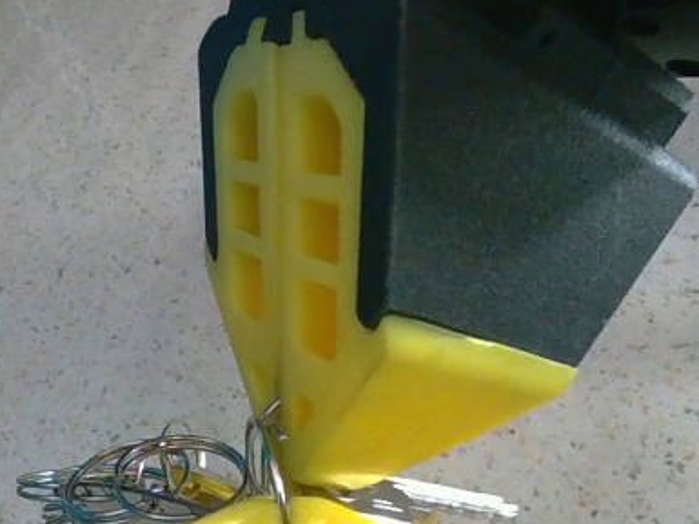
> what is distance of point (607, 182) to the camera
9.3 centimetres.
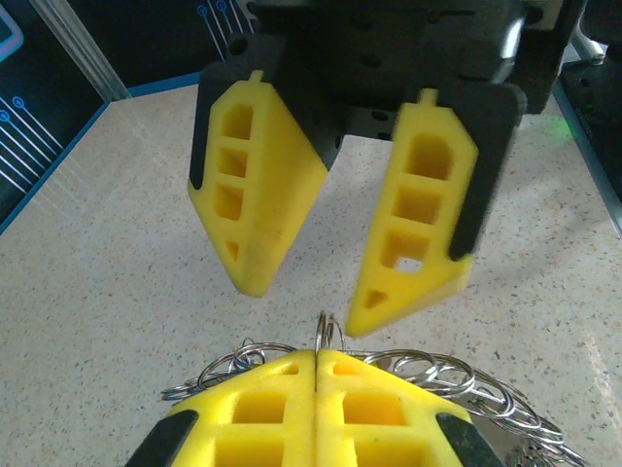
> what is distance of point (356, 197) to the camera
37.7 centimetres.
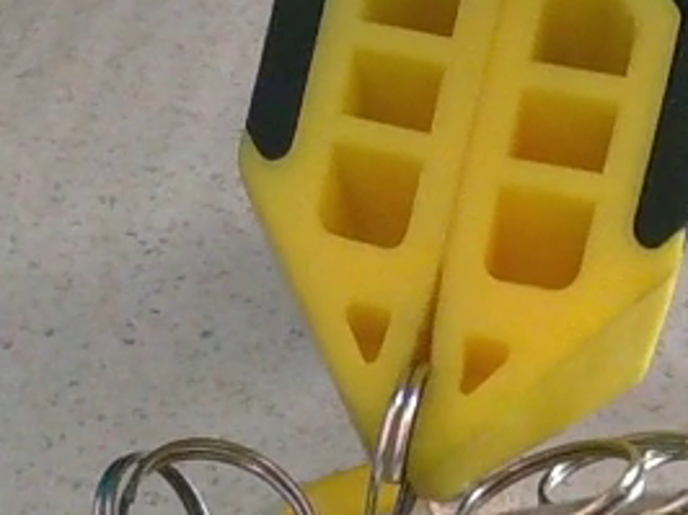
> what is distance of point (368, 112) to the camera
11.8 centimetres.
